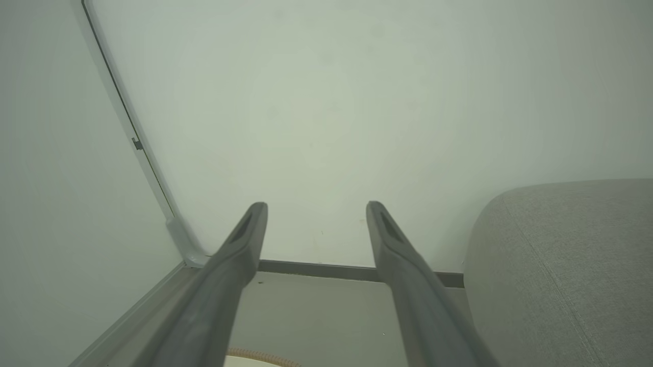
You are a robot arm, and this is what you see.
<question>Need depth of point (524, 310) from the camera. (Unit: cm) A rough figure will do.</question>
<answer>About 28 cm</answer>
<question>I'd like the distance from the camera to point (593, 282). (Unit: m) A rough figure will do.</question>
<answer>About 0.24 m</answer>
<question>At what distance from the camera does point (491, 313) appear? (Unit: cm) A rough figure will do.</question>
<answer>About 37 cm</answer>
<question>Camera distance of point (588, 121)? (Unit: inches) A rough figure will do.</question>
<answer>About 16 in</answer>
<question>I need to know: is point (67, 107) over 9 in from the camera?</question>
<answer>Yes</answer>
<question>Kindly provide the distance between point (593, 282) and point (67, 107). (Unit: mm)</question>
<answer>About 999 mm</answer>
